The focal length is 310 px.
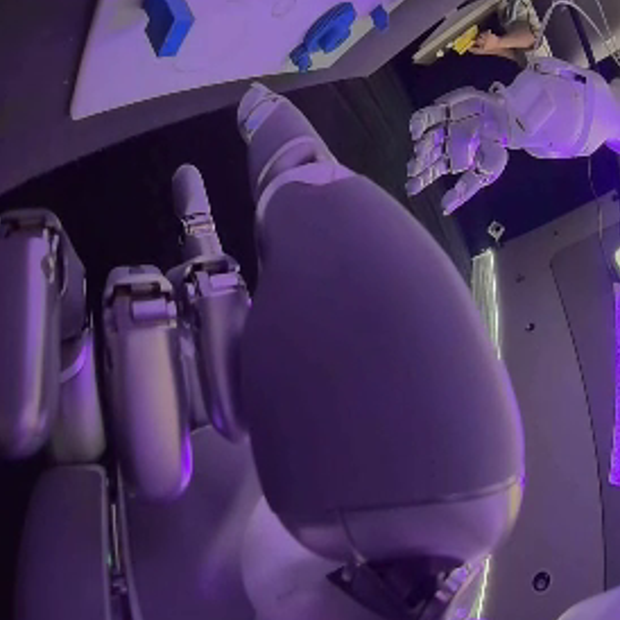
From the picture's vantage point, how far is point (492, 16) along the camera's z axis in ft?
3.877

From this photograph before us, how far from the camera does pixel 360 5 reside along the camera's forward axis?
10.02 inches

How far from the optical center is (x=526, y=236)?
243.7cm

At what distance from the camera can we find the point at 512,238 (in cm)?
254.9

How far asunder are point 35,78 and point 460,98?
0.429 meters

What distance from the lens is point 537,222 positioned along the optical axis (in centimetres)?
238.1

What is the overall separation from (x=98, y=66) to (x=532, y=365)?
214.4 cm

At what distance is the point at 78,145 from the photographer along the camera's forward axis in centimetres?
16.5

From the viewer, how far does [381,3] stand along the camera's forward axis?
277 mm

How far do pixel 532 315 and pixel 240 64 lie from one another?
7.581ft

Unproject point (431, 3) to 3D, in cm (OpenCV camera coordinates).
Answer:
(22.6, -40.5, 38.9)

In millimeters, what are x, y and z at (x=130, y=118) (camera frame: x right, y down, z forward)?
(-141, -117, 190)

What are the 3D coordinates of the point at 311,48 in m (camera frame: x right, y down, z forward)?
(0.006, -0.207, 0.255)

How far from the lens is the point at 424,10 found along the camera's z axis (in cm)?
40.6

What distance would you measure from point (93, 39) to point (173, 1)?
0.045 metres

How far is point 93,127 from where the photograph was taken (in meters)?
0.162
